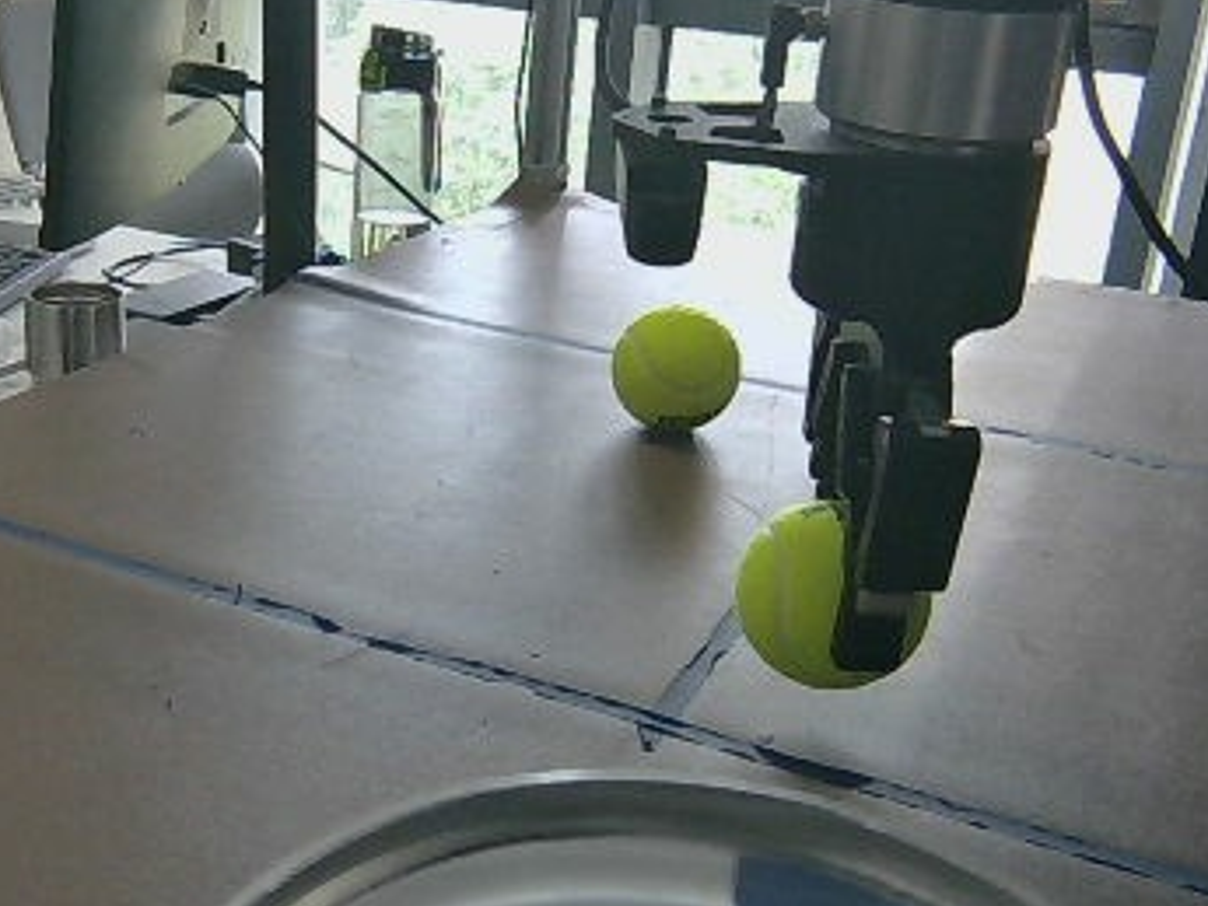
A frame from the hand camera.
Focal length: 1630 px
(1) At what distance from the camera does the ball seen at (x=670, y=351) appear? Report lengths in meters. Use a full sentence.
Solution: The ball seen at (x=670, y=351) lies at roughly 0.83m from the camera.
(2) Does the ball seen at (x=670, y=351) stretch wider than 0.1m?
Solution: No.
